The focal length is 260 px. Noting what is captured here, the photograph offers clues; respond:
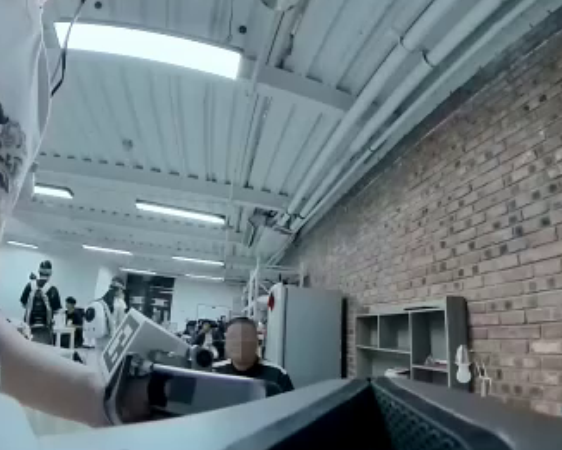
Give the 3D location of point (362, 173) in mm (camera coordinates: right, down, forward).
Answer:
(736, -494, 2340)

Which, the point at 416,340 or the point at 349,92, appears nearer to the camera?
the point at 416,340

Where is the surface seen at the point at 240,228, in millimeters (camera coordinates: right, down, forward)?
(-685, 54, 4601)

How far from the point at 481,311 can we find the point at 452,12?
159.5 cm

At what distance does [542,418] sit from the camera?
37 millimetres

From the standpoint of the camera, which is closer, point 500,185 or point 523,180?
point 523,180

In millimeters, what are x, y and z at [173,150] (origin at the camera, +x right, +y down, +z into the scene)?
(-1243, -834, 3059)

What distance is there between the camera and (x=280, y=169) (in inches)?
124.29

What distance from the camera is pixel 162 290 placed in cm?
456.6

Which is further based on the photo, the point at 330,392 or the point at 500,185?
the point at 500,185

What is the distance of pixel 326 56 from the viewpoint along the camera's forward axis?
1.693m

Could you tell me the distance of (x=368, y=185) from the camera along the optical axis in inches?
86.70

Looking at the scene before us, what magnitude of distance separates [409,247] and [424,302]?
446 millimetres

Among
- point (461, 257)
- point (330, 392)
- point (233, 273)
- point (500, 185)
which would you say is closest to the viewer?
point (330, 392)

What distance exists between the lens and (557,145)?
616 mm

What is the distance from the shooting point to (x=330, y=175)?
2366 millimetres

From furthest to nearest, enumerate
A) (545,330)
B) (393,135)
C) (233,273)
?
(233,273), (393,135), (545,330)

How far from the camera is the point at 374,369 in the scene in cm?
155.2

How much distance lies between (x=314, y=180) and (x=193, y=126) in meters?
1.309

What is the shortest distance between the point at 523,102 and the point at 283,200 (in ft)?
10.067

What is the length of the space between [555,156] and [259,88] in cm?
178.5

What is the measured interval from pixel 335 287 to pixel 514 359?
1.911 metres

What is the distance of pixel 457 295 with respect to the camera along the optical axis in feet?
3.329
